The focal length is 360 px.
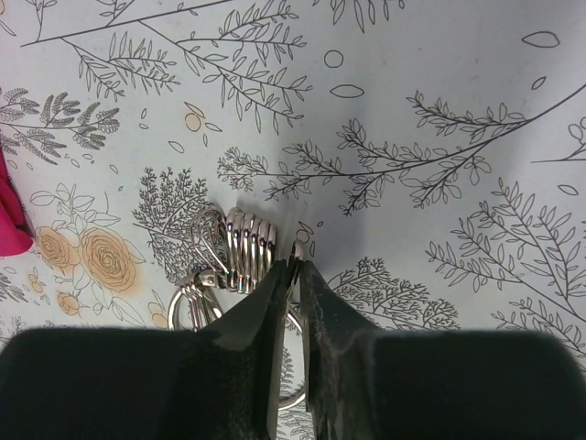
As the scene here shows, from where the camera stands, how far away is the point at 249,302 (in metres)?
0.099

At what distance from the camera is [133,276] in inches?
7.57

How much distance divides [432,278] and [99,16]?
0.547 feet

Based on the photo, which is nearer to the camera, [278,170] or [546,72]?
[546,72]

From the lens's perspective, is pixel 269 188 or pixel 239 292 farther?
pixel 239 292

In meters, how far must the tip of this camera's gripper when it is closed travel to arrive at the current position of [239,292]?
0.035

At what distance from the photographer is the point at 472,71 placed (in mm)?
106

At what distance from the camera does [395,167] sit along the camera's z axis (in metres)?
0.124

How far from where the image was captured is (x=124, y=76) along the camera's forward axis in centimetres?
14.8

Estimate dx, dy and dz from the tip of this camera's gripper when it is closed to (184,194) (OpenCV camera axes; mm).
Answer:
(-49, -32, 11)

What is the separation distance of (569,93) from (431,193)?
4.7 cm

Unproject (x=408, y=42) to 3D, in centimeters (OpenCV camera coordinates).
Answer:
(3.5, -5.6, 10.9)

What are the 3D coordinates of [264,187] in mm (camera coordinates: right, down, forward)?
(-13, -15, 145)

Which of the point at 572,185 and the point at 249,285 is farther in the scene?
the point at 249,285

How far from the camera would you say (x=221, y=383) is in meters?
0.038

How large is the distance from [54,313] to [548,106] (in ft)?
0.921

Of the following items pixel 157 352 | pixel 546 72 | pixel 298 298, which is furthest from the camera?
pixel 298 298

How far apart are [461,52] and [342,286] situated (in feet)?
0.305

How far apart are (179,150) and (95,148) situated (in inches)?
1.90

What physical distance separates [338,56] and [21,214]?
0.196 m

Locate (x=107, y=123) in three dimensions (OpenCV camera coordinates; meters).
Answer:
(-0.085, -0.045, 0.160)

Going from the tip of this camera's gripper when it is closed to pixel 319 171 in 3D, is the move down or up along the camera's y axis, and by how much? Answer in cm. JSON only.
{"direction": "up", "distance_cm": 3.8}

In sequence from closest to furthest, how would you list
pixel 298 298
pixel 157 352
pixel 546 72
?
pixel 157 352 → pixel 546 72 → pixel 298 298

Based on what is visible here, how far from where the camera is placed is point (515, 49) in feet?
0.330

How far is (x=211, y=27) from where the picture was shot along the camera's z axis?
128mm

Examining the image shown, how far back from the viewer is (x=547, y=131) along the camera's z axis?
10.5cm

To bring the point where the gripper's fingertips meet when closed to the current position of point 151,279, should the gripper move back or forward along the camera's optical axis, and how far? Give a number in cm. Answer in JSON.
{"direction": "forward", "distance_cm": 3.8}
